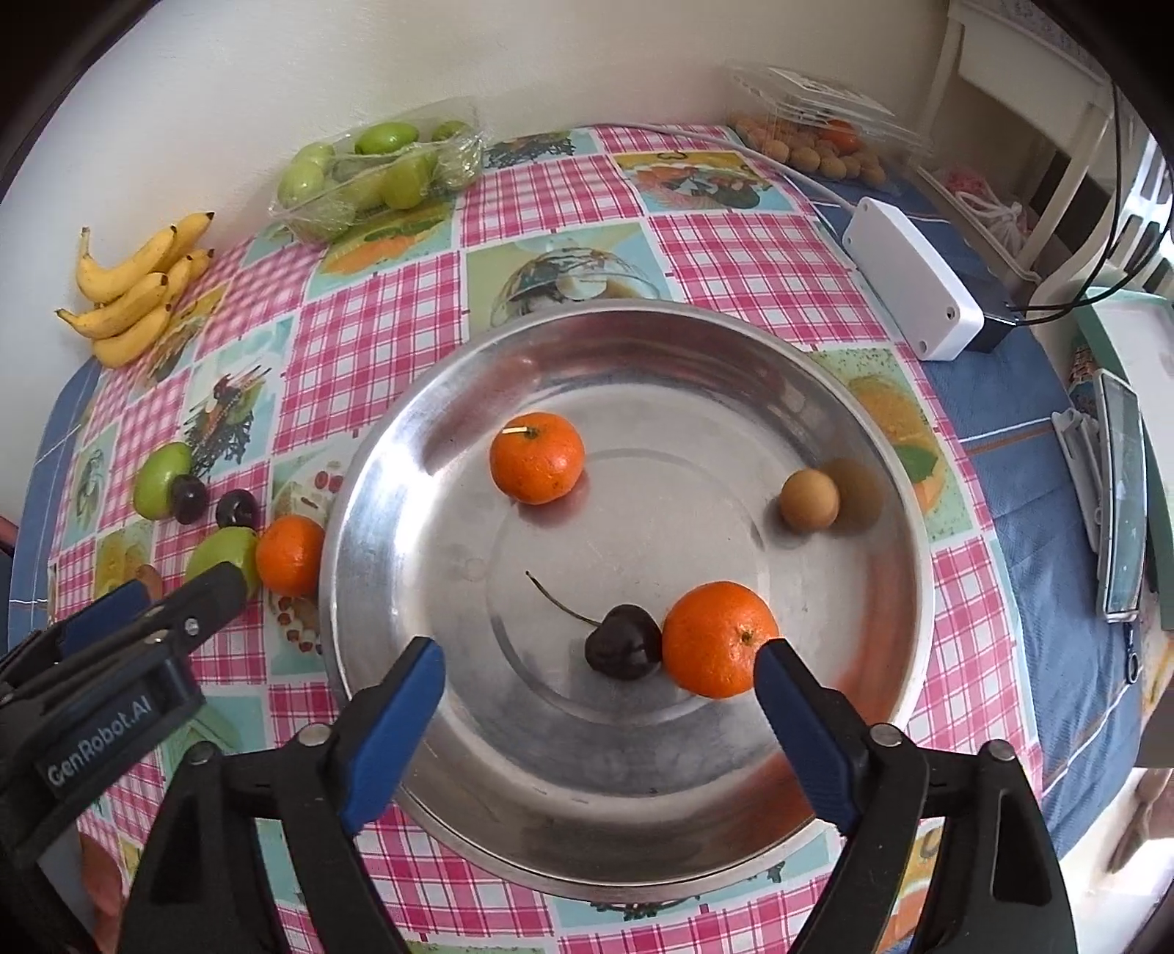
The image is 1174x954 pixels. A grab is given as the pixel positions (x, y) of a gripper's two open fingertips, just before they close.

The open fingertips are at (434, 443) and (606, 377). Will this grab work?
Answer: No

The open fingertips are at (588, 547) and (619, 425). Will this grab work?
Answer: No

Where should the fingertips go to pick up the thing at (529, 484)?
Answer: [[473, 496], [606, 445]]

